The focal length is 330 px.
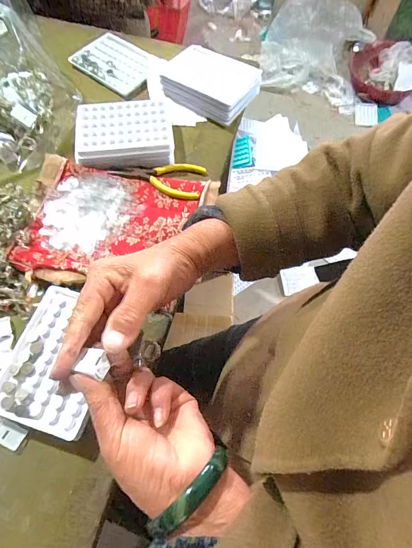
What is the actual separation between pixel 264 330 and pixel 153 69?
43.7 cm

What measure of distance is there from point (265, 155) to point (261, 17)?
1.31 metres

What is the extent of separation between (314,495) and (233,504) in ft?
0.19

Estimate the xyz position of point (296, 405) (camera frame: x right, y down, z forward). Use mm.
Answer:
(53, 77, 195)

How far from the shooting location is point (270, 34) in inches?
60.89

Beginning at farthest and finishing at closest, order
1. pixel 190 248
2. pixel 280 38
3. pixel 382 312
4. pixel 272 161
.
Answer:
pixel 280 38 > pixel 272 161 > pixel 190 248 > pixel 382 312

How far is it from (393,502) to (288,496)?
0.210 ft

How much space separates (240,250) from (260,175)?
0.68m

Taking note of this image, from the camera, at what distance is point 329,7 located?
1.43m

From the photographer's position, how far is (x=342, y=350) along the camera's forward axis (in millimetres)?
186

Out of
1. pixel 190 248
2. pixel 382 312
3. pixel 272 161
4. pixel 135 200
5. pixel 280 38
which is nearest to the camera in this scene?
pixel 382 312

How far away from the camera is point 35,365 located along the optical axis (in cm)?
32.2

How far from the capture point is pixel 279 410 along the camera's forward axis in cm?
19.8

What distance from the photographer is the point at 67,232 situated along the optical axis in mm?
392

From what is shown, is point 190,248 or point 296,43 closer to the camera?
point 190,248

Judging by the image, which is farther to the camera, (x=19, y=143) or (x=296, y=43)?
(x=296, y=43)

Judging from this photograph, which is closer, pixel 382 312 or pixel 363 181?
pixel 382 312

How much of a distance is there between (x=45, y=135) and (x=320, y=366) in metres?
0.48

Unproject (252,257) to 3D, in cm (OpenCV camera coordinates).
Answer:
(4.3, -1.6, 30.7)

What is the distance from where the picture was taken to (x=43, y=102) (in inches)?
19.40

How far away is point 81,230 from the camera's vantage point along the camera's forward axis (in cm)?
39.6

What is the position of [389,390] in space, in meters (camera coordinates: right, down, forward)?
(0.099, 0.064, 0.180)

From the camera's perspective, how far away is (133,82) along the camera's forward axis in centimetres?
51.9
